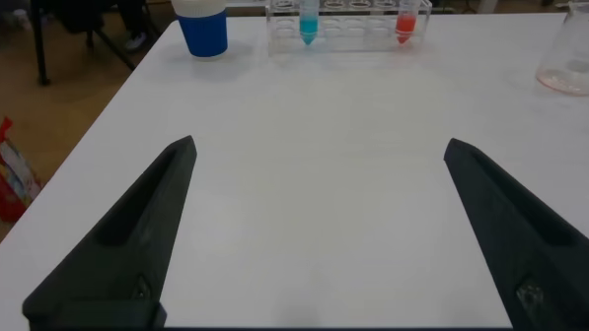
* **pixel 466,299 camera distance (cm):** 21.7
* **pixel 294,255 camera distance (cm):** 24.4
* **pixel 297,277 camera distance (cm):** 23.2
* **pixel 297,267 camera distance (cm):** 23.7
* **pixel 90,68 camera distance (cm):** 198.5
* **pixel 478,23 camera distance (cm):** 58.3
